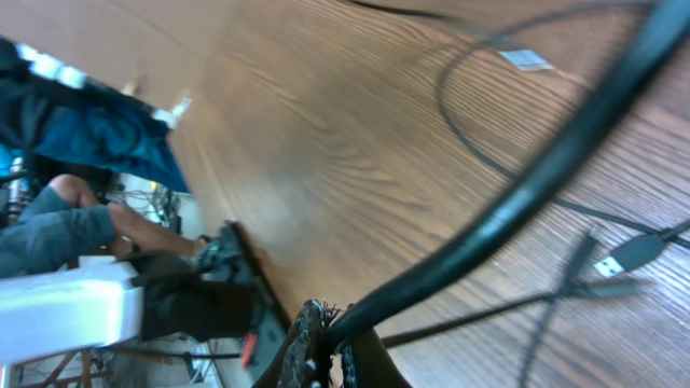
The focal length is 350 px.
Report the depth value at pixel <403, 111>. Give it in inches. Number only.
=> 15.3
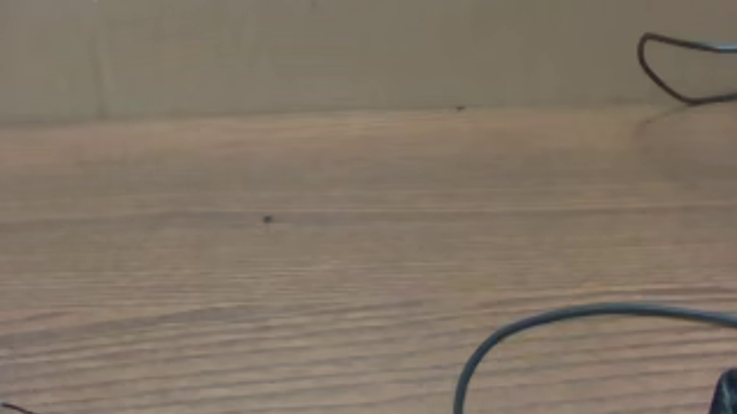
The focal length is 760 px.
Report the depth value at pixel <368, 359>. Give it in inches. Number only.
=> 14.9
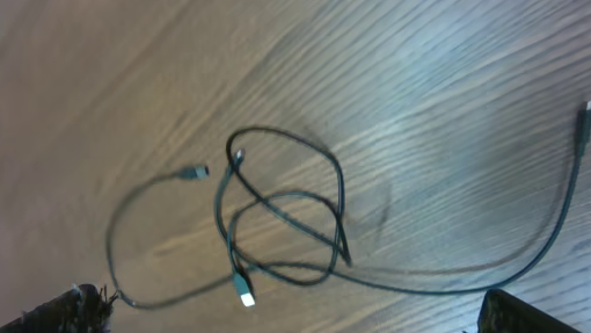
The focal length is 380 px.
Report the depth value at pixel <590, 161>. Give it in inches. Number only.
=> 11.3
